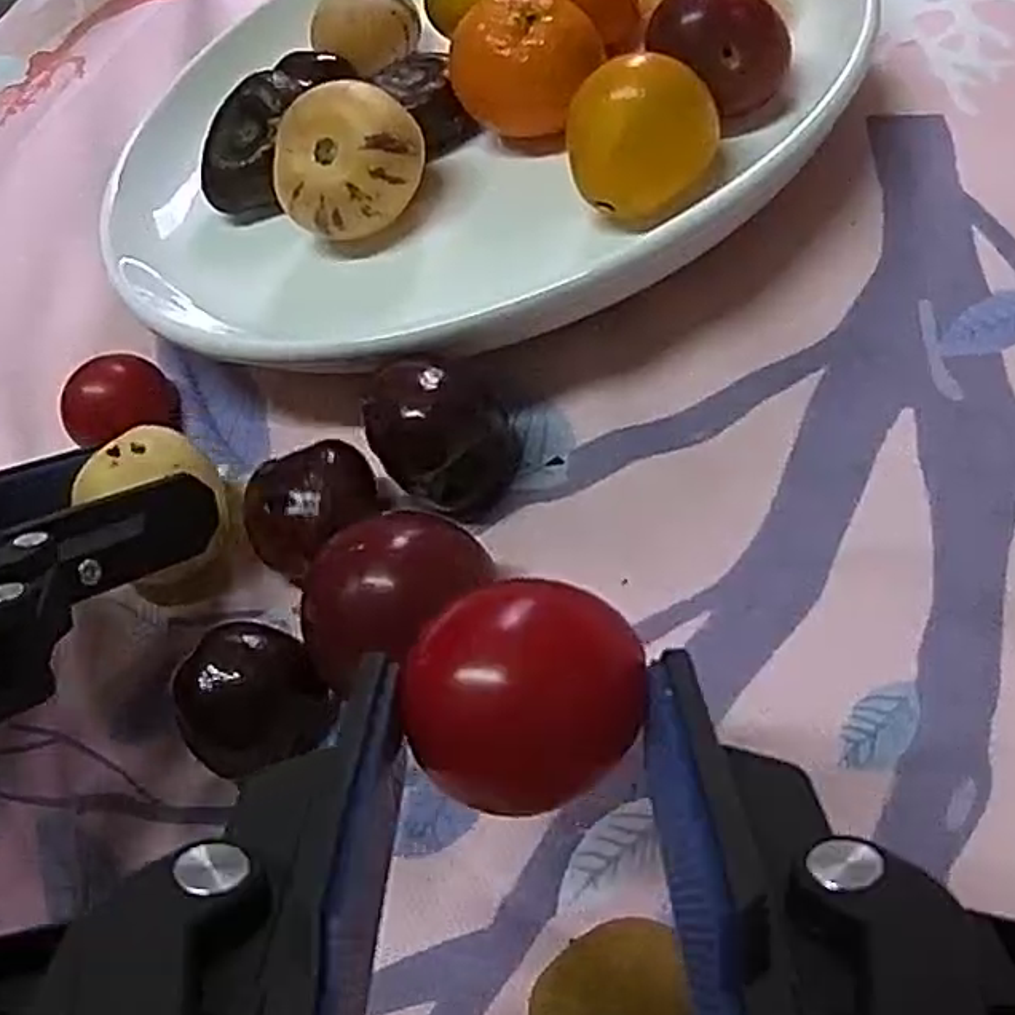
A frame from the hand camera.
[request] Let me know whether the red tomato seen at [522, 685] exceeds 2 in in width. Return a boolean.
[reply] False
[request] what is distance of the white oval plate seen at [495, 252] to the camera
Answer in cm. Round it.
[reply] 27 cm
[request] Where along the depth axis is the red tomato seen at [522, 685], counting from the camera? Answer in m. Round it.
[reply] 0.12 m
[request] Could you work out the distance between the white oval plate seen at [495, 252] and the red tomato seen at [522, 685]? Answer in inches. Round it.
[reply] 7 in
